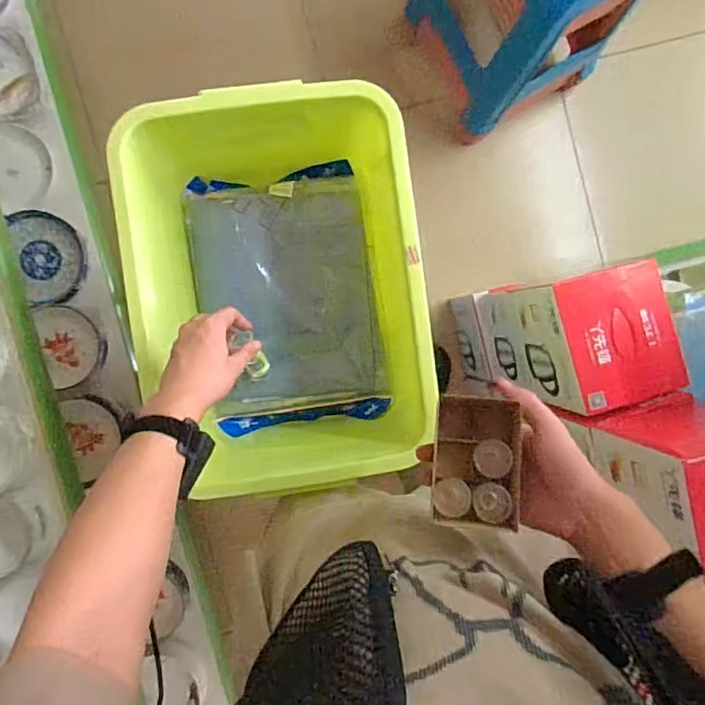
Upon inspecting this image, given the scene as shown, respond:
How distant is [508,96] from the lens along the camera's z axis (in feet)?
3.91

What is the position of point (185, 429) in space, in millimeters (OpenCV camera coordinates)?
(-157, 72, 520)

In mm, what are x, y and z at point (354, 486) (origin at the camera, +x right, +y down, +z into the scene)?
(2, 192, 799)

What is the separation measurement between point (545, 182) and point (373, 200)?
82.7 centimetres

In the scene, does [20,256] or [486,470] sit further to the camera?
[20,256]

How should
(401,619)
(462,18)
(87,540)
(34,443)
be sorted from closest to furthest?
(401,619), (87,540), (34,443), (462,18)

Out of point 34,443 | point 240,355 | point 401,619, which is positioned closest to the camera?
point 401,619

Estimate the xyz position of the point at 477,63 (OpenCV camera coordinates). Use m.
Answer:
(0.275, -0.636, 1.199)

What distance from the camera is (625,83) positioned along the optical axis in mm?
2243

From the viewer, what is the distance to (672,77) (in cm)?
201.2

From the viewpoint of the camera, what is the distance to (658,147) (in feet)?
7.23

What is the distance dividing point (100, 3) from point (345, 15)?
690 mm

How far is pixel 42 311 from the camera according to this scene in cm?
120.6

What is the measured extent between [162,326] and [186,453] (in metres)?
0.28

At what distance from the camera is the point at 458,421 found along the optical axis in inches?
20.42

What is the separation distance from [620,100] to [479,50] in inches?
58.19

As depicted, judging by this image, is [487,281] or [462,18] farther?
[487,281]

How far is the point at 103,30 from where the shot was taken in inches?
60.67

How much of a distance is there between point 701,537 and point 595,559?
238 millimetres

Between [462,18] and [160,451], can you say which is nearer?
[160,451]

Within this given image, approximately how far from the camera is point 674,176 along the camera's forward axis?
7.218ft

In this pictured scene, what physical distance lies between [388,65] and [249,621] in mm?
1367

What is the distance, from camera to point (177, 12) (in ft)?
5.22
